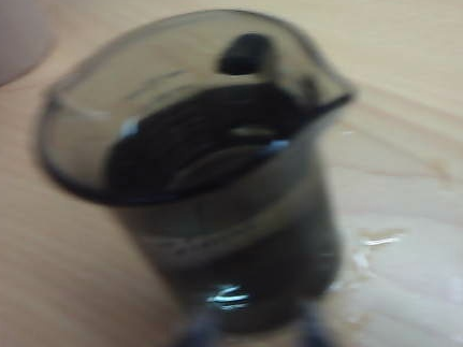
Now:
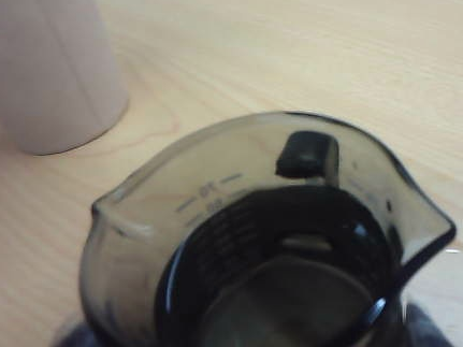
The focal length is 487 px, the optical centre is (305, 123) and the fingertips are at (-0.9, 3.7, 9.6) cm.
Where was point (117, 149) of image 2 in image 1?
[47, 82]
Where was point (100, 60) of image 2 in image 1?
out of view
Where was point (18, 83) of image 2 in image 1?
out of view
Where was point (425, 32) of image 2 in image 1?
out of view
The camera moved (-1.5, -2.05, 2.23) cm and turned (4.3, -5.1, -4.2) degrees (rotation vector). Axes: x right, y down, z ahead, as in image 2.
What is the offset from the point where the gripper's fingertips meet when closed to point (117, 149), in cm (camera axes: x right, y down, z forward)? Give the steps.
In image 1: (47, 82)
Lens distortion: small
Without the rotation = (47, 82) rotated by (-4.3, 5.1, 4.2) degrees = (103, 103)
Parallax in y = 103 - 149 = -46 px
Pixels from centre = 103 - 123 = -20 px
Depth = (focal length * move down - pixels from centre * move ahead) / parallax = (487 * (-2.05) - (-20) * 2.23) / (-46) = (-998.35 - (-44.6)) / (-46) = -953.75 / (-46) = 20.7 cm
Right of the camera = (x - centre x) * depth / focal length = (117 - 305) * 20.7 / 487 = -8.0 cm
Down from the camera = (y - centre y) * depth / focal length = (149 - 123) * 20.7 / 487 = 1.1 cm
Offset = (right, down, depth) - fingertips = (-8.0, 1.1, 20.7) - (-0.9, 3.7, 9.6) = (-7.1, -2.6, 11.1) cm
If I closed now, would that point be between the fingertips? no
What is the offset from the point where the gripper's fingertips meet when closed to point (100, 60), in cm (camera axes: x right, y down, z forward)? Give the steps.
In image 1: out of view, so can't triangulate
Depth ~ 20.6 cm
Right of the camera = (x - centre x) * depth / focal length = (100 - 305) * 20.6 / 487 = -8.7 cm
Down from the camera = (y - centre y) * depth / focal length = (60 - 123) * 20.6 / 487 = -2.7 cm
Offset = (right, down, depth) - fingertips = (-8.7, -2.7, 20.6) - (-0.9, 3.7, 9.6) = (-7.8, -6.4, 11.0) cm
If I closed now, would that point be between the fingertips? no
